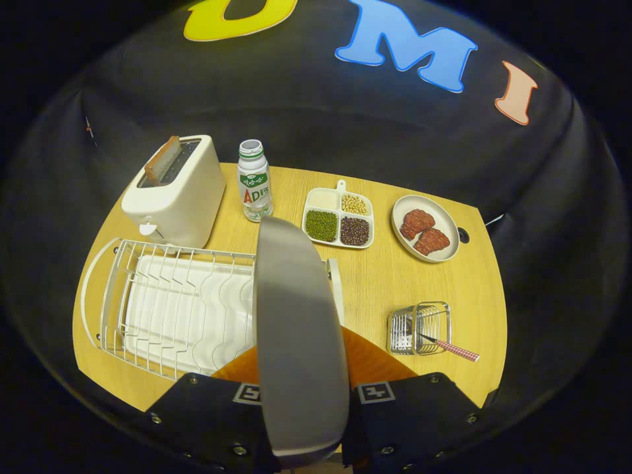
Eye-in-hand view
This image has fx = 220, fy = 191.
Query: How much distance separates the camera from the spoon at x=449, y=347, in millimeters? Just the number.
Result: 243
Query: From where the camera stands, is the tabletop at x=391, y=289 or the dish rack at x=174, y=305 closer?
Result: dish rack
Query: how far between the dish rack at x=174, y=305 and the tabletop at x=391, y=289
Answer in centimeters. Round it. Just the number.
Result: 42
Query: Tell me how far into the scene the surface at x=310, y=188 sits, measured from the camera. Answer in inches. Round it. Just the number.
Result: 21
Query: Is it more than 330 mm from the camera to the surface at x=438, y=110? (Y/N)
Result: Y.
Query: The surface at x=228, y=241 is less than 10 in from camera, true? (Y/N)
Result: N.
